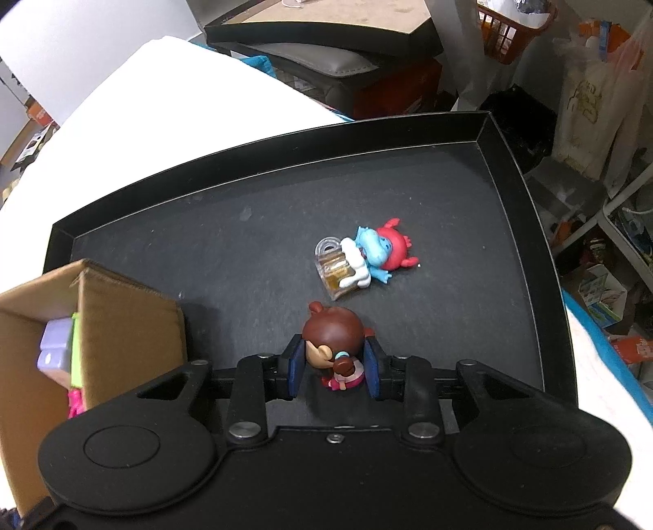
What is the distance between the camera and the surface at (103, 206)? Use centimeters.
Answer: 20
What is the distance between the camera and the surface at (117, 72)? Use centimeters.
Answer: 34
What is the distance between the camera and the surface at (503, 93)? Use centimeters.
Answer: 45
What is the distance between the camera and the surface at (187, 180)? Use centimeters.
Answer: 20
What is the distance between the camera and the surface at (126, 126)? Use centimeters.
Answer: 28
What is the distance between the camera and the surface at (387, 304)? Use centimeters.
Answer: 18
